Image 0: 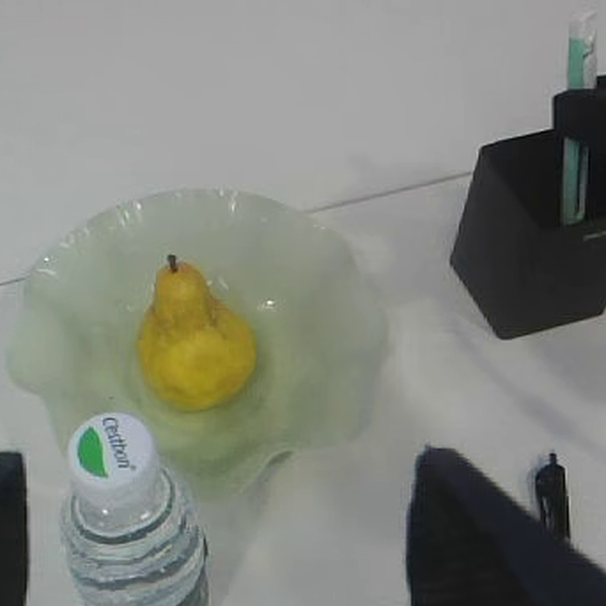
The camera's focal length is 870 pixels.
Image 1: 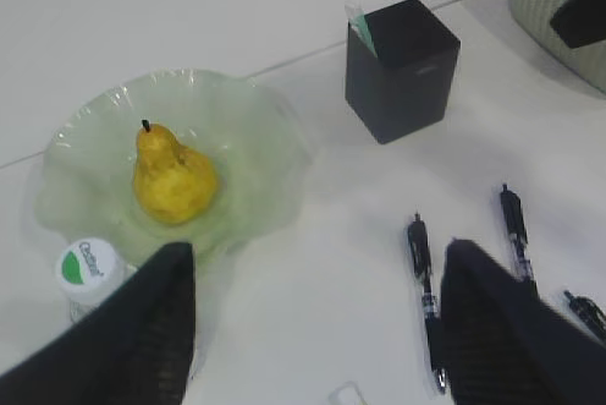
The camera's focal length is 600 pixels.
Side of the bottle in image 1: left.
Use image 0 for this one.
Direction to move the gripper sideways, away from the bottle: right.
